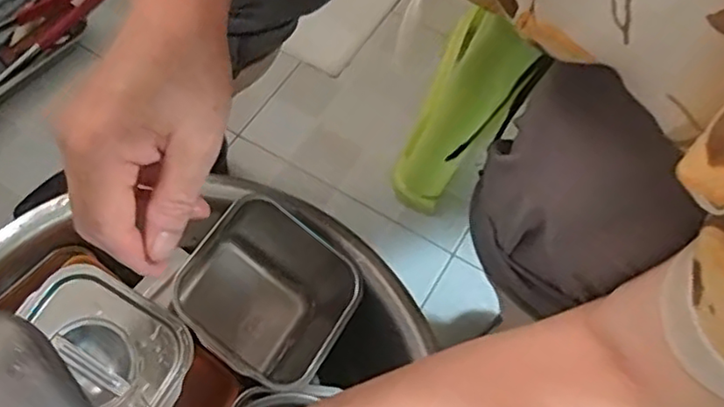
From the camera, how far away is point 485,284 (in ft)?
2.415

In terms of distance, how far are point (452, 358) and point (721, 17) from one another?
0.192 meters

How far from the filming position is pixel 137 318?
0.508 m

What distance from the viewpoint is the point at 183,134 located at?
0.871ft

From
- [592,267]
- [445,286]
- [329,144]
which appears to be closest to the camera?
[592,267]

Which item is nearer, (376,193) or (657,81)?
(657,81)

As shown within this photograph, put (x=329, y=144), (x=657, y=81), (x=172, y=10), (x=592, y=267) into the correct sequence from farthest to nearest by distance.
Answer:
(x=329, y=144) → (x=592, y=267) → (x=172, y=10) → (x=657, y=81)

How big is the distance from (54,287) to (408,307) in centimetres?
30.0

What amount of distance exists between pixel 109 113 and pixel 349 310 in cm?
34.0

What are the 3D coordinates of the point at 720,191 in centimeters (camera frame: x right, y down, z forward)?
(10.2, -0.3, 21.0)

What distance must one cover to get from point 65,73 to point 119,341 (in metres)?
0.465

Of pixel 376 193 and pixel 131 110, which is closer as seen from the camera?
pixel 131 110

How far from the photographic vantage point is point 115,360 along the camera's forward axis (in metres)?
0.488

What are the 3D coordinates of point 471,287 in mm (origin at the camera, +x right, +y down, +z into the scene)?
(115, 95, 737)

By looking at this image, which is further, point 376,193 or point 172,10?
point 376,193

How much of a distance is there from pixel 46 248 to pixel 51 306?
9.4 cm

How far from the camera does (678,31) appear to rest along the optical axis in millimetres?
218

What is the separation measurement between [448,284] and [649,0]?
546 mm

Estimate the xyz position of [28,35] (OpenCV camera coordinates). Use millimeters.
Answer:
(-443, -225, 778)

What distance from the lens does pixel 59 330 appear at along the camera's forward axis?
0.484 metres

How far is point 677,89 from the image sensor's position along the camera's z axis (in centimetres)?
23.2

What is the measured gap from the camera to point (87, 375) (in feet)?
1.561

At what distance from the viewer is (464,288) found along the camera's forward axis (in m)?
0.737
